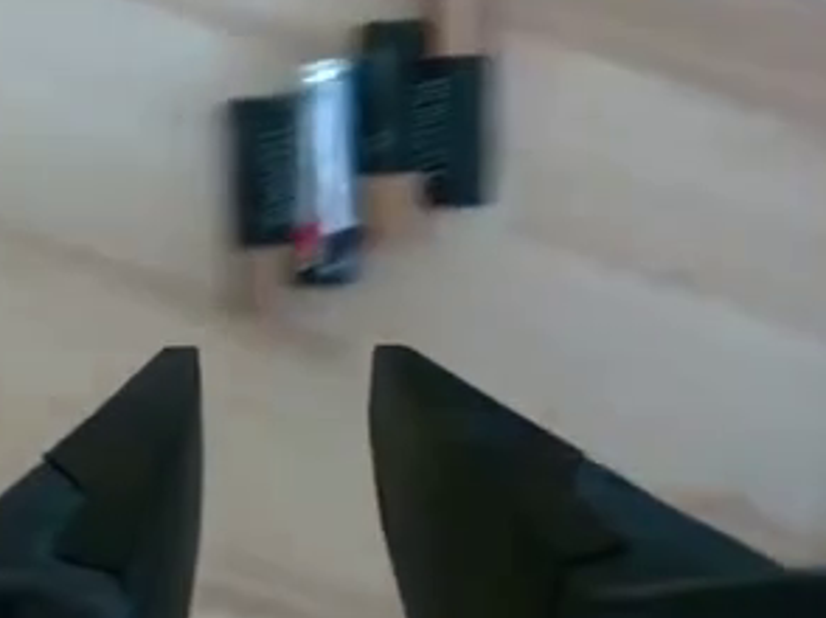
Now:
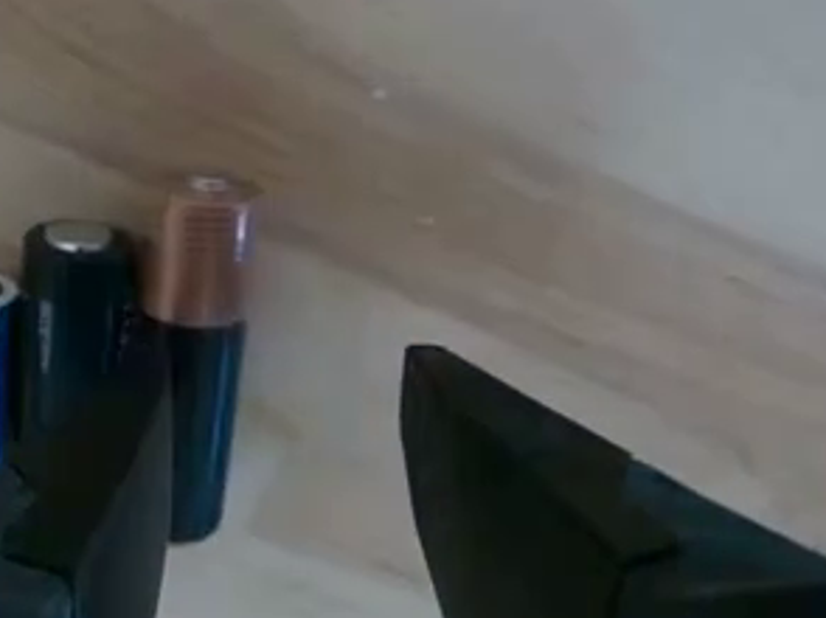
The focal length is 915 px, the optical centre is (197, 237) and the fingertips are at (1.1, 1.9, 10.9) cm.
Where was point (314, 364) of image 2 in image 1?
[536, 106]
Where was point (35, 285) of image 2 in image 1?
[365, 51]
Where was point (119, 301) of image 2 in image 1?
[414, 59]
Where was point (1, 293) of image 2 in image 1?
[342, 66]
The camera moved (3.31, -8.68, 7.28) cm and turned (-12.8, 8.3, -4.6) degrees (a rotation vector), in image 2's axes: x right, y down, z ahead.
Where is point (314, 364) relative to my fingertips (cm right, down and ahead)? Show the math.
In image 1: (536, 106)
Lens distortion: small
Without the rotation = (536, 106) rotated by (12.8, -8.3, 4.6) degrees = (423, -79)
Parallax in y = -79 − 364 = -443 px
Pixels from centre = -79 − 237 = -316 px
Depth = (focal length × move down − pixels from centre × move ahead) / parallax = (915 × (-8.68) − (-316) × 7.28) / (-443) = (-7942.2 − (-2300.48)) / (-443) = -5641.72 / (-443) = 12.7 cm
Right of the camera = (x − centre x) × depth / focal length = (314 − 197) × 12.7 / 915 = 1.6 cm
Down from the camera = (y − centre y) × depth / focal length = (364 − 237) × 12.7 / 915 = 1.8 cm
From the fingertips = (right, down, depth) − fingertips = (1.6, 1.8, 12.7) − (1.1, 1.9, 10.9) = (0.5, -0.1, 1.8) cm
Is that point where the fingertips would close? no
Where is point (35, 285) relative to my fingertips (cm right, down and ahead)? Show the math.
In image 1: (365, 51)
Lens distortion: small
Without the rotation = (365, 51) rotated by (12.8, -8.3, 4.6) degrees = (261, -161)
Parallax in y = -161 − 285 = -446 px
Pixels from centre = -161 − 237 = -398 px
Depth = (focal length × move down − pixels from centre × move ahead) / parallax = (915 × (-8.68) − (-398) × 7.28) / (-446) = (-7942.2 − (-2897.44)) / (-446) = -5044.76 / (-446) = 11.3 cm
Right of the camera = (x − centre x) × depth / focal length = (35 − 197) × 11.3 / 915 = -2.0 cm
Down from the camera = (y − centre y) × depth / focal length = (285 − 237) × 11.3 / 915 = 0.6 cm
From the fingertips = (right, down, depth) − fingertips = (-2.0, 0.6, 11.3) − (1.1, 1.9, 10.9) = (-3.1, -1.3, 0.4) cm
Is that point where the fingertips would close? maybe
